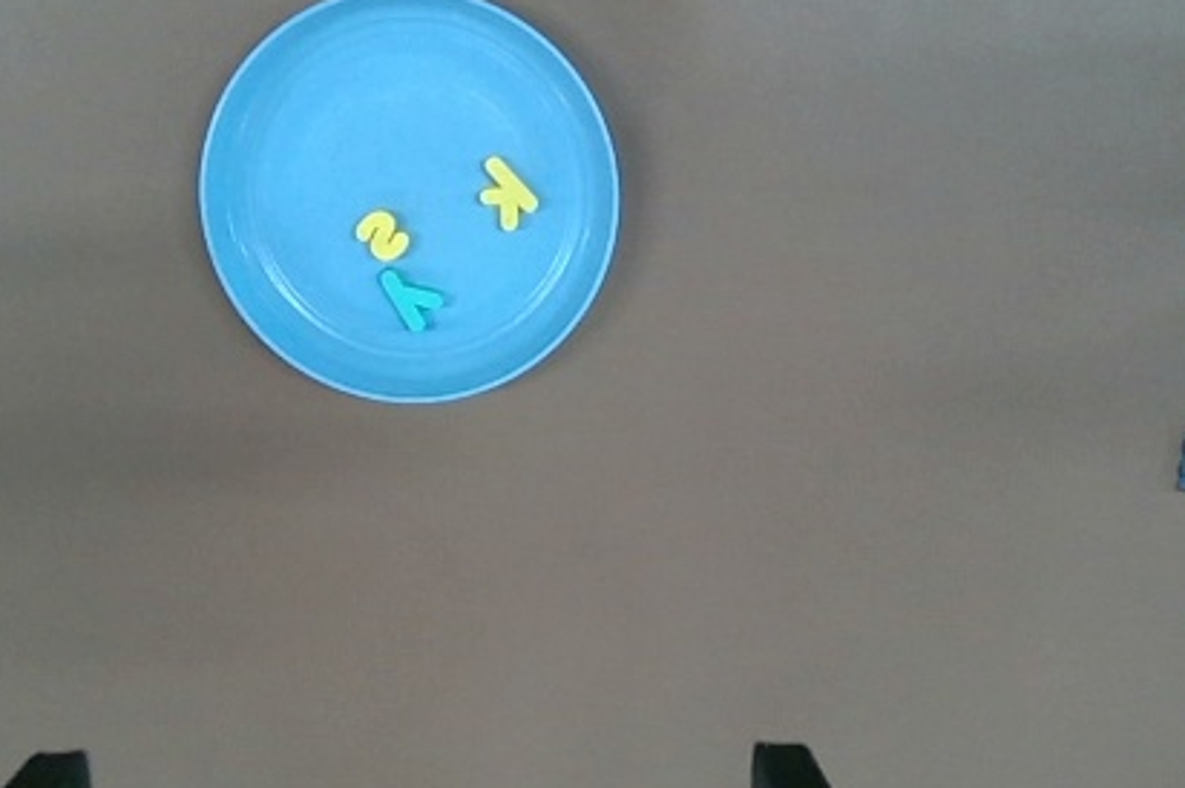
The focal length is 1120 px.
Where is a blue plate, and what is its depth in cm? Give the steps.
Pixel: (415, 116)
Edge pixels: (199, 194), (616, 194)
Span in pixels = 616 - 199 = 417 px
Physical span ≈ 19.7 cm
Depth = focal length · physical span / span in pixels = 1120 · 19.7 / 417 = 52.9 cm
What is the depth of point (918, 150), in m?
0.547
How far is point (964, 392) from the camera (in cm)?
58.1
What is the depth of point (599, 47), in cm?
53.2
